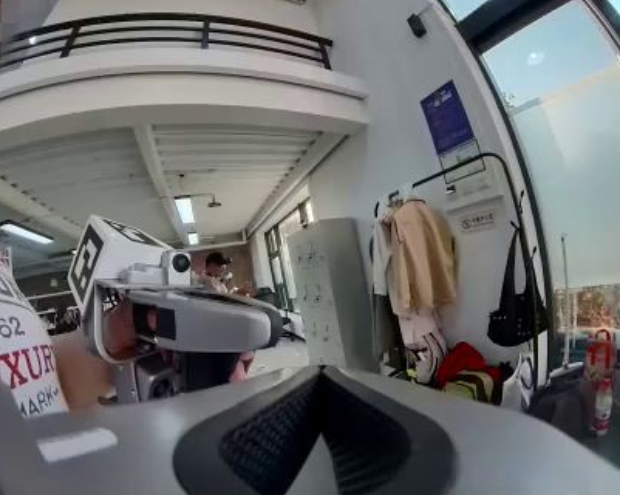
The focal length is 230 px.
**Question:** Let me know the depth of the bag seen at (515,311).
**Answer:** 3.0 feet

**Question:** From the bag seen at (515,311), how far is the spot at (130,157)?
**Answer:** 11.8 feet

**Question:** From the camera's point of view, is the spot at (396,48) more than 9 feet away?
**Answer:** no

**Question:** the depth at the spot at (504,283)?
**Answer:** 3.2 feet

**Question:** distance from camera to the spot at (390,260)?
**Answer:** 4.9 feet

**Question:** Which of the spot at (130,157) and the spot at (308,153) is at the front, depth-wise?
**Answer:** the spot at (130,157)

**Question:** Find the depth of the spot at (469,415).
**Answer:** 0.2 feet

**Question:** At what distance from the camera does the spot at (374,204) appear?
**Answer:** 7.2 feet

